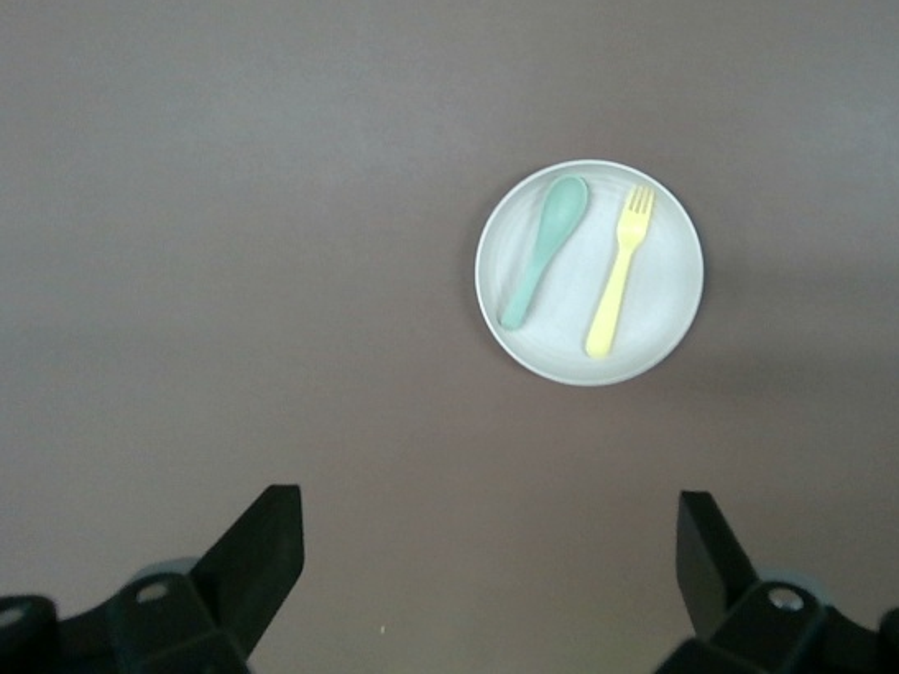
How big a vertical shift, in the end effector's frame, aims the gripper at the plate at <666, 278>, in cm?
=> It's 3.3 centimetres up.
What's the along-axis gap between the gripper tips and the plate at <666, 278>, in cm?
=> 41.7 centimetres ahead.
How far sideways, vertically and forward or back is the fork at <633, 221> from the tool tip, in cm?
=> Shift 10.1 centimetres right, 8.5 centimetres up and 41.2 centimetres forward.
